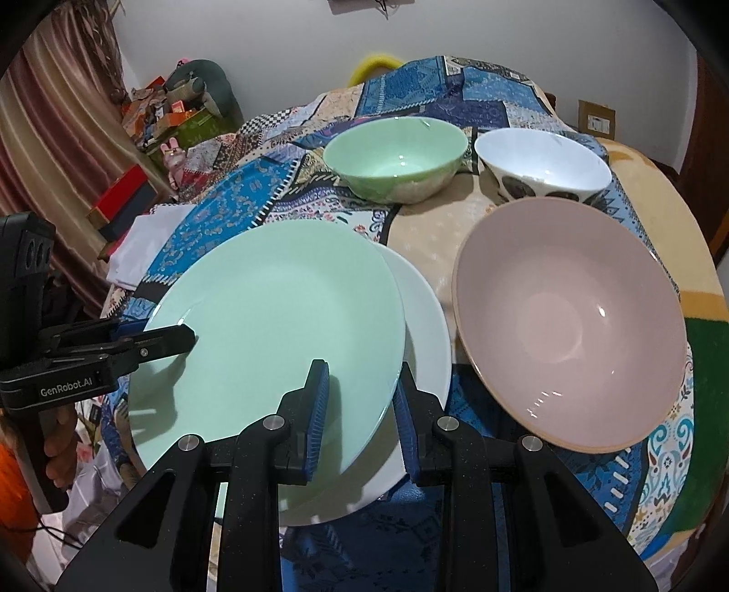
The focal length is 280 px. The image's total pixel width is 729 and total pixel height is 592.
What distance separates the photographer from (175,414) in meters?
0.13

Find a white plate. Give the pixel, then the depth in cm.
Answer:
(424,328), 14.5 cm

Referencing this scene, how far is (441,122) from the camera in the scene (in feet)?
0.84

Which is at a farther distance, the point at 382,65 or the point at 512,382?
the point at 382,65

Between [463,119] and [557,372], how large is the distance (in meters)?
0.44

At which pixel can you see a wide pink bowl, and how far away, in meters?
[570, 319], 0.150 meters

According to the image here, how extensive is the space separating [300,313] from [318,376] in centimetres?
5.6

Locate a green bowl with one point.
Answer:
(397, 155)

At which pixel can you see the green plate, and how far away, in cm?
(274, 328), 15.4 cm

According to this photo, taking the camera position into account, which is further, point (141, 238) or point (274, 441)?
point (141, 238)

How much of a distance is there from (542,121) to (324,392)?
0.57 meters

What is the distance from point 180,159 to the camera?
821 mm

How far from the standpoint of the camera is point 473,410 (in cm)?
13.4

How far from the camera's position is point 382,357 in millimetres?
115

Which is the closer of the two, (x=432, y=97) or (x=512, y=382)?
(x=512, y=382)

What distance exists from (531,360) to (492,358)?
3.5 centimetres

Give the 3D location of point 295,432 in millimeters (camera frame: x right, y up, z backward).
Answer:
(-18, -38, -75)

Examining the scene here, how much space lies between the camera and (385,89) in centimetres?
60.9

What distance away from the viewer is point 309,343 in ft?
0.46

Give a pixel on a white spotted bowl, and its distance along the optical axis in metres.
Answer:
(542,164), 0.235 metres

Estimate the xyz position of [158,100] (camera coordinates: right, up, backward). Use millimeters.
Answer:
(-1201, 1222, -1041)

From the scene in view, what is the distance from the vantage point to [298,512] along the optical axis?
10.6 cm
